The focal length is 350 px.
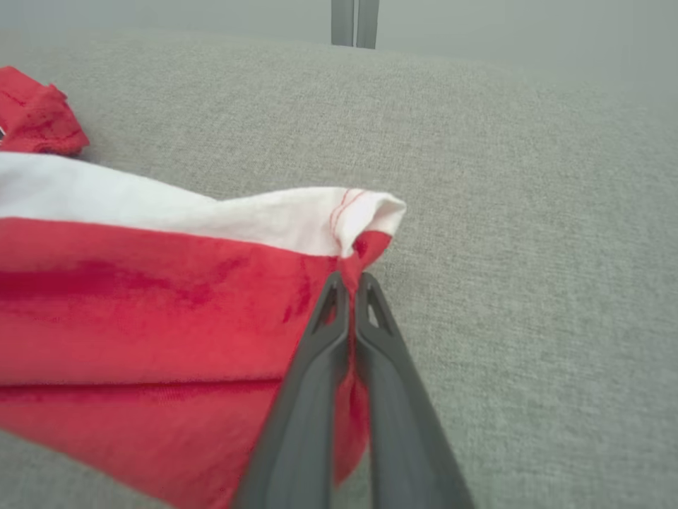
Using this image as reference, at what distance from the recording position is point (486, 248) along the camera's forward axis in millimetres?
147

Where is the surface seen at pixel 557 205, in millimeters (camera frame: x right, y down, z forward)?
(104, -23, 164)

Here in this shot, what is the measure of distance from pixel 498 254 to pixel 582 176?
0.267 ft

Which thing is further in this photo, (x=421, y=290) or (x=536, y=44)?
(x=536, y=44)

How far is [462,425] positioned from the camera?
106 mm

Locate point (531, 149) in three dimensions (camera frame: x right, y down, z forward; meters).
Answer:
(0.108, -0.059, 0.194)

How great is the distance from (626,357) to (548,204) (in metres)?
0.07

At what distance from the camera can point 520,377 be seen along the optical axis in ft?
0.38

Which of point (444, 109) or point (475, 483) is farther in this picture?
point (444, 109)

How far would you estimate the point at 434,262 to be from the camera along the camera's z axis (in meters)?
0.14

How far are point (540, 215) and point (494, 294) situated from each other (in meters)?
0.05

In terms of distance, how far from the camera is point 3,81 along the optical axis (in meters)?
0.20

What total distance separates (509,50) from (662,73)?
0.779 feet

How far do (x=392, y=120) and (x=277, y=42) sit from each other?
168 millimetres

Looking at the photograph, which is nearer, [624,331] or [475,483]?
[475,483]

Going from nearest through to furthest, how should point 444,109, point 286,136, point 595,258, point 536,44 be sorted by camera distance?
point 595,258, point 286,136, point 444,109, point 536,44

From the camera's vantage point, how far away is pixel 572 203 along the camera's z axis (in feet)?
0.55

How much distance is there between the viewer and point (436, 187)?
0.556 ft

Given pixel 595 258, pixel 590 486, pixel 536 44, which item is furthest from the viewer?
pixel 536 44

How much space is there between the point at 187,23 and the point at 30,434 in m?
0.71

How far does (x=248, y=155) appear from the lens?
0.18 m

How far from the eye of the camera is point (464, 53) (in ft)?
1.83

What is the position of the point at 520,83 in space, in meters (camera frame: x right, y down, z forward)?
(0.139, -0.131, 0.262)
